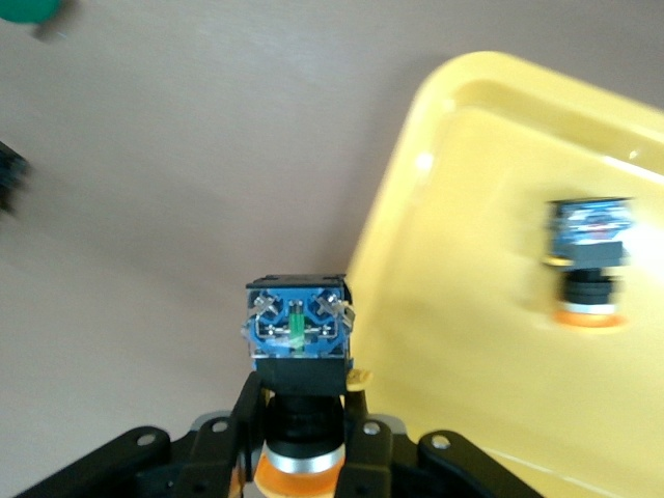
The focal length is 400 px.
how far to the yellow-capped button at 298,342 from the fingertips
46mm
